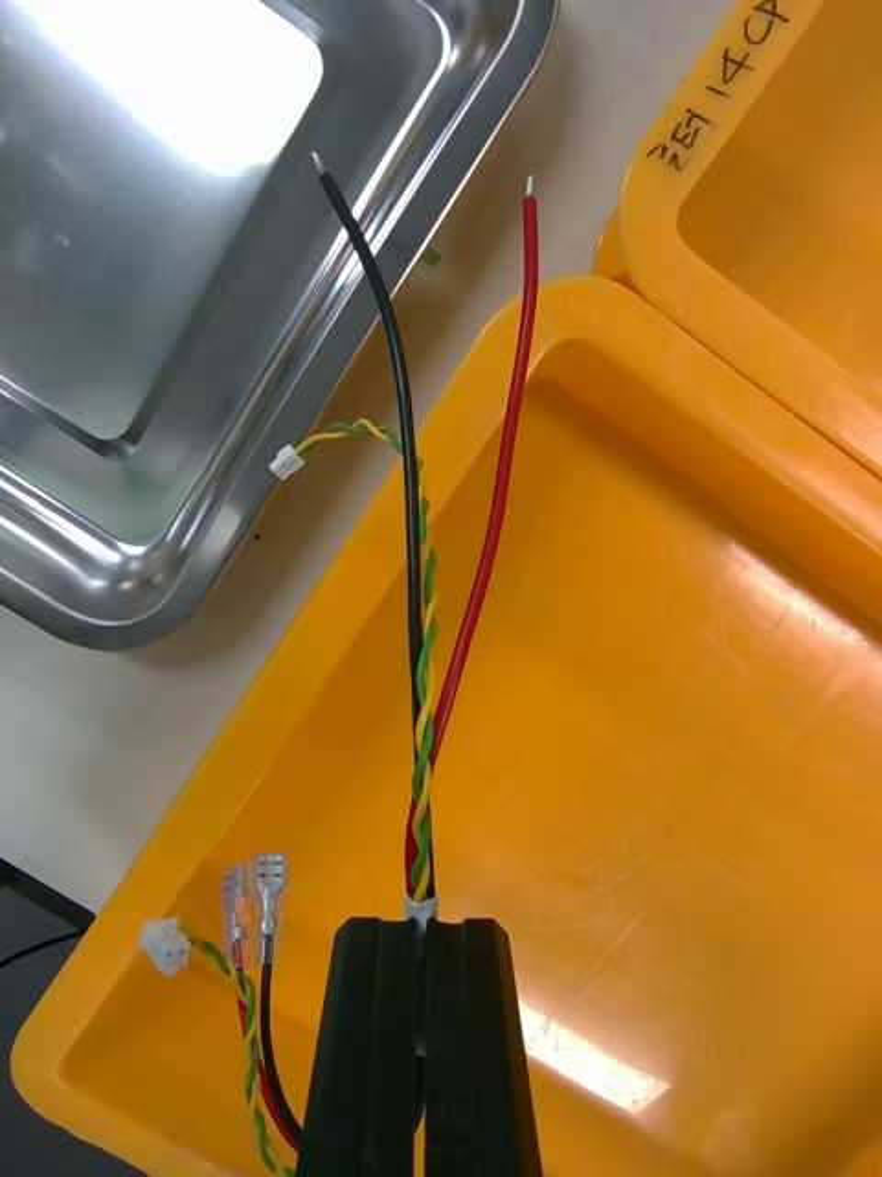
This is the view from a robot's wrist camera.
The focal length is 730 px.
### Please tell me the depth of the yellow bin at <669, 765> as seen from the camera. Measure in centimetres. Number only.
27.0

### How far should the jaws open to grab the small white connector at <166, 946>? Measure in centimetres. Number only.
1.3

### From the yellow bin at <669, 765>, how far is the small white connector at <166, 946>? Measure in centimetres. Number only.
18.3

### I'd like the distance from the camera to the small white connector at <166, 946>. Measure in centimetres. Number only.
22.1

